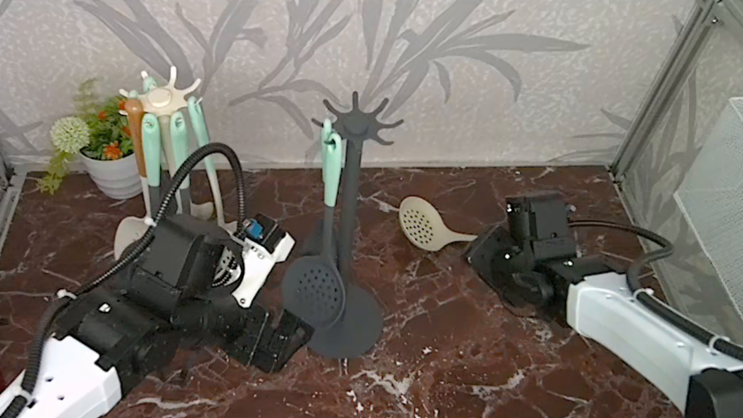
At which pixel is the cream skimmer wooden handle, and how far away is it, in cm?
(135, 107), 72.7 cm
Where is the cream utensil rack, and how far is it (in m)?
(166, 100), 0.743 m
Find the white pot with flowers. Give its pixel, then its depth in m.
(104, 151), 1.097 m
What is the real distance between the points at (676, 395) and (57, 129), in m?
0.93
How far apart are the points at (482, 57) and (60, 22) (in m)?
0.69
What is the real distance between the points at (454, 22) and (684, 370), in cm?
69.3
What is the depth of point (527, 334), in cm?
101.1
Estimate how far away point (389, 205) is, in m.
1.17
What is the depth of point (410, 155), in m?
1.26
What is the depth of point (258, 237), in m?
0.66
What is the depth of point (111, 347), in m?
0.51
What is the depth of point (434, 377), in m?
0.96
